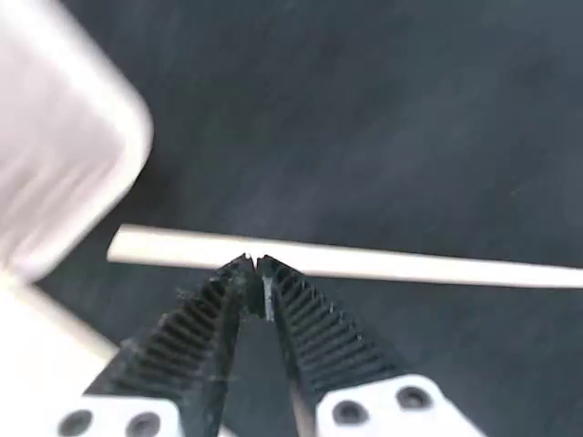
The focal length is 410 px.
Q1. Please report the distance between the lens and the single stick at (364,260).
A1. 0.167 metres

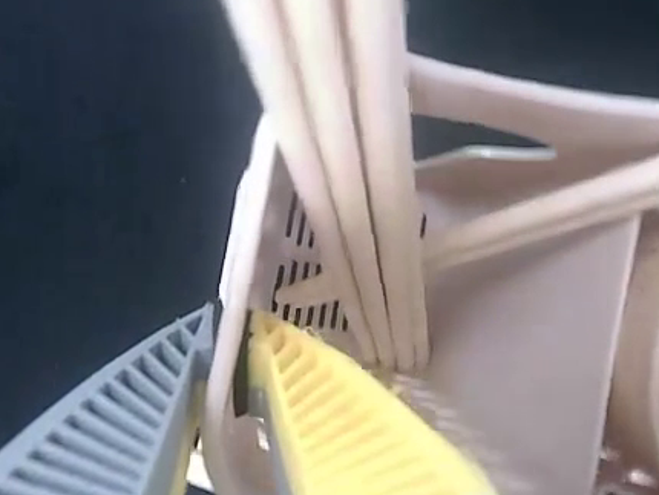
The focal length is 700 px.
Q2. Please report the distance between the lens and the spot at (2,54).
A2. 0.229 metres

